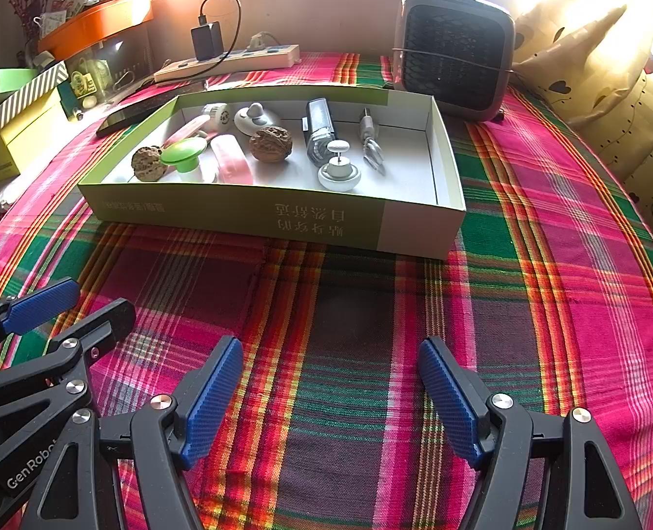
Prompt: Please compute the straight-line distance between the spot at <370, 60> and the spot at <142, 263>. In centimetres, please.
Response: 46.4cm.

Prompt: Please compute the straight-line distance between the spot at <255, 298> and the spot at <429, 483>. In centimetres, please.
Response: 11.2cm.

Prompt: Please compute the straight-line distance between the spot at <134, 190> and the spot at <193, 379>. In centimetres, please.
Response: 12.2cm.

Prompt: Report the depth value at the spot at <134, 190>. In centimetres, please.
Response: 14.5cm.

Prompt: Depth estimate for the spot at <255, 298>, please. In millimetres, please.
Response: 139mm.

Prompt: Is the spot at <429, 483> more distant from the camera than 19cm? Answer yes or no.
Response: No.

